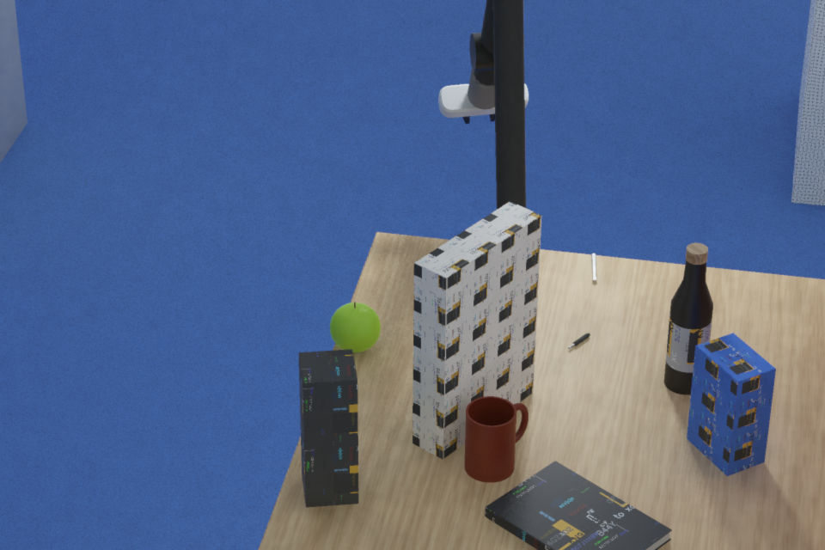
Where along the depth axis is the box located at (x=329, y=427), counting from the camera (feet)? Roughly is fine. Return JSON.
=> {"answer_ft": 9}
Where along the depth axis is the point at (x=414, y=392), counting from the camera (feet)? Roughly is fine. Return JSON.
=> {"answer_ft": 10}
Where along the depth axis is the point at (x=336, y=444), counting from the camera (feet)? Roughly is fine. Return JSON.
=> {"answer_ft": 9}
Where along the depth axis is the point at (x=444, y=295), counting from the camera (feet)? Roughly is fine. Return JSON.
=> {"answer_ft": 9}
